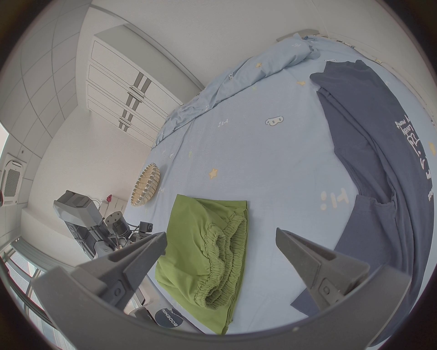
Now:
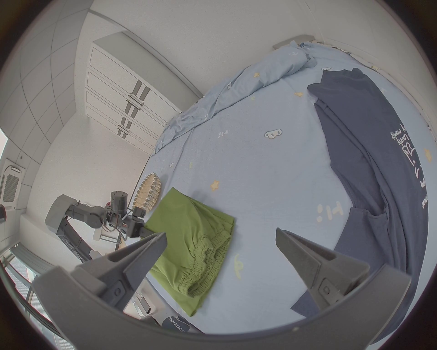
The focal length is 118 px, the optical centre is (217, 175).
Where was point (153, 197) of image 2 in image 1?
[151, 187]
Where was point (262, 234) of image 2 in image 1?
[260, 222]
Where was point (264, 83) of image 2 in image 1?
[266, 73]
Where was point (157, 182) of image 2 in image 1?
[156, 172]
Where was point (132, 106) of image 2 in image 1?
[134, 98]
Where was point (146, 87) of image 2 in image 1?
[147, 79]
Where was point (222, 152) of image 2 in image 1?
[221, 140]
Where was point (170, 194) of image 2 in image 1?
moved
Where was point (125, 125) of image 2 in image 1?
[127, 118]
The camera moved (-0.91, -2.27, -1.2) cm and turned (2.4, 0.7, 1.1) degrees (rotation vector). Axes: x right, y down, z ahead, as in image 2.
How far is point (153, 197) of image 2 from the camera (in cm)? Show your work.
Match in image 1: (151, 187)
Lens distortion: too large to triangulate
Depth ≈ 56.4 cm
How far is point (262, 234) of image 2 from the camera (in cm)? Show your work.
Match in image 1: (260, 222)
Lens distortion: too large to triangulate
Depth ≈ 21.8 cm
